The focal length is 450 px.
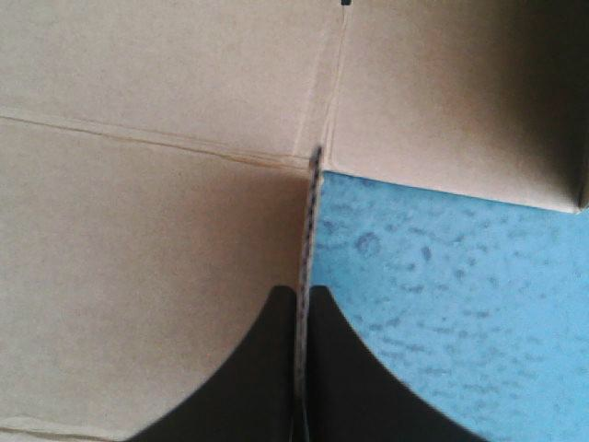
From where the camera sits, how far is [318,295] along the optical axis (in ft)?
0.36

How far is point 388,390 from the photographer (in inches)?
2.86

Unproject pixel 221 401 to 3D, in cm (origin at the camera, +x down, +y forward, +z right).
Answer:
(3.1, 6.9, -1.1)

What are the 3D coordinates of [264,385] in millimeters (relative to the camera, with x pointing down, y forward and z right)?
(30, 74, -5)

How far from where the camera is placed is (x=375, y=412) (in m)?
0.07

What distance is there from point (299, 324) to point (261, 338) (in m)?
0.01

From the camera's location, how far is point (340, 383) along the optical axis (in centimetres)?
7.5

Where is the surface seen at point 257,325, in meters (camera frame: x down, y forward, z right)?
(0.027, 0.096, -0.008)

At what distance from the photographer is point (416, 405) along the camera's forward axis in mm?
69

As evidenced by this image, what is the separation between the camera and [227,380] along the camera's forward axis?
7.6cm

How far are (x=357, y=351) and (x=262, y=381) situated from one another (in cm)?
2.0

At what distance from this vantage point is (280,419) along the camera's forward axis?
0.213ft

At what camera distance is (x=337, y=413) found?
6.6 centimetres

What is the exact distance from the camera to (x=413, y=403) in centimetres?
6.9
